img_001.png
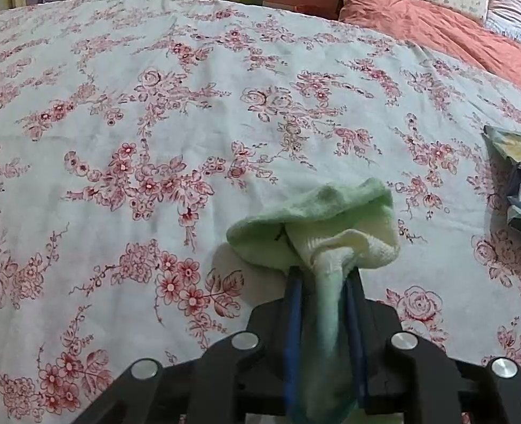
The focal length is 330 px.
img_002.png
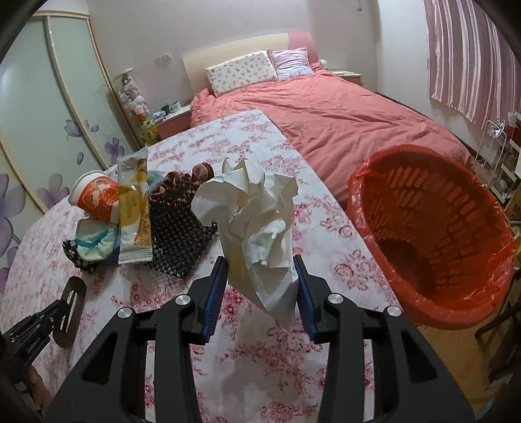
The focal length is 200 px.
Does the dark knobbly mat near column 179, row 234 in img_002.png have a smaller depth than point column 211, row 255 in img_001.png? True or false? False
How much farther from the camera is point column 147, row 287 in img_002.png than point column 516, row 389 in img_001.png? 121 millimetres
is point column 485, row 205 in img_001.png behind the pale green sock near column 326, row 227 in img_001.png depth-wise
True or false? True
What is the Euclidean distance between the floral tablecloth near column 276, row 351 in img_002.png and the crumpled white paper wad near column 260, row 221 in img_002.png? 95 millimetres
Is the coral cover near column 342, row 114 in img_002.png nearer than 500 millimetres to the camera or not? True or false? False
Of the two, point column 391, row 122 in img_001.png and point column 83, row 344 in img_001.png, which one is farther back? Point column 391, row 122 in img_001.png
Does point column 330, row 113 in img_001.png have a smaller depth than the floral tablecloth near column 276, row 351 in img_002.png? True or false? False
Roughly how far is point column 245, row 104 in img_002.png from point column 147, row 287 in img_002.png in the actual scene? 1444 millimetres
